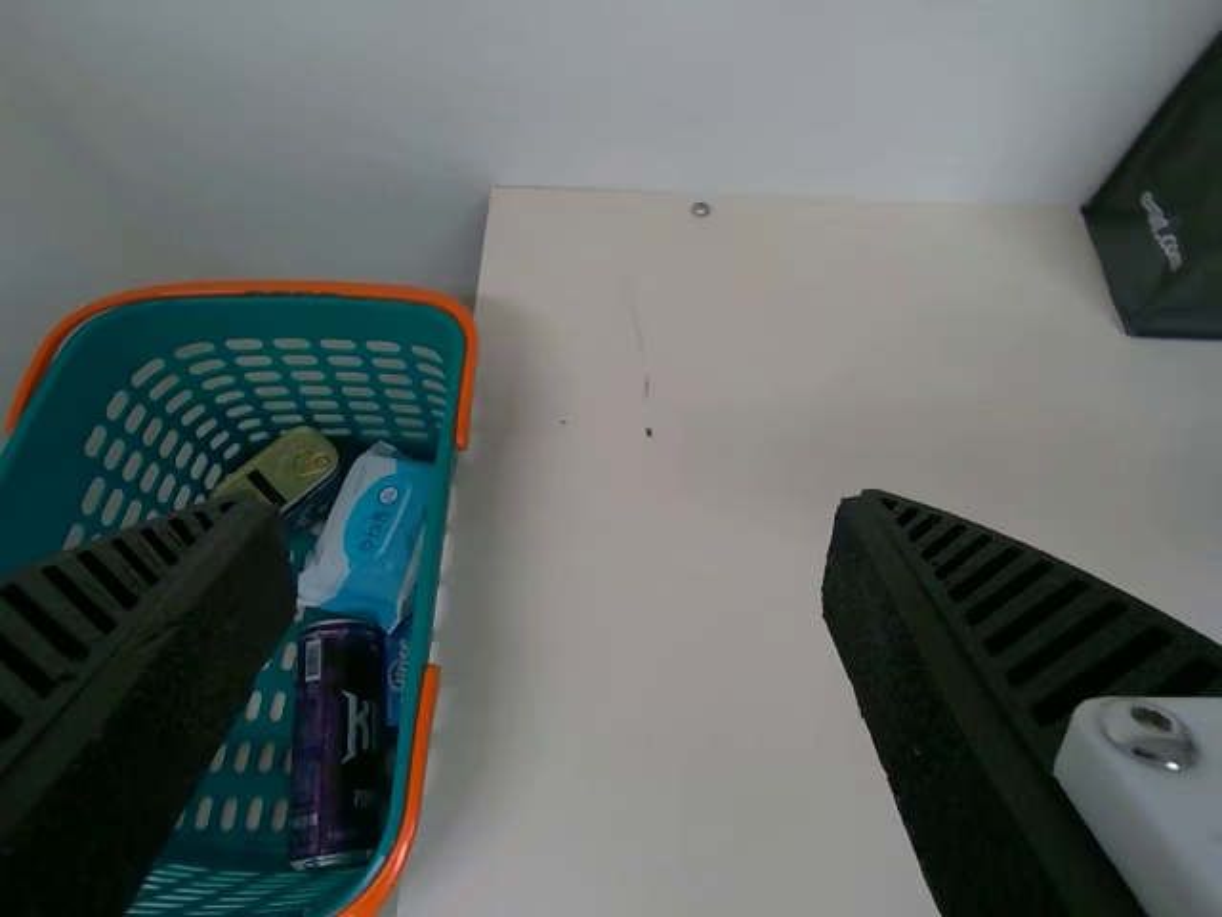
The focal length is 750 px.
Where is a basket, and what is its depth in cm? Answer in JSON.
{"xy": [464, 383], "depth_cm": 44.0}
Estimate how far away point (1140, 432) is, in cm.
51.1
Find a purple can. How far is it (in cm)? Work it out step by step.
Location: (338, 736)
Endpoints: (335, 866), (350, 618)
Span in the image = sqrt((350 - 335)^2 + (866 - 618)^2) = 248 px
True span ≈ 15.5 cm
Depth = focal length * true span / span in the image = 750 * 15.5 / 248 = 46.9 cm
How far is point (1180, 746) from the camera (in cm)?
6.0
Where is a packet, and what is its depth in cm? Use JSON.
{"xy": [371, 535], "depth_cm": 55.7}
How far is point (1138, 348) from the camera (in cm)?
54.2
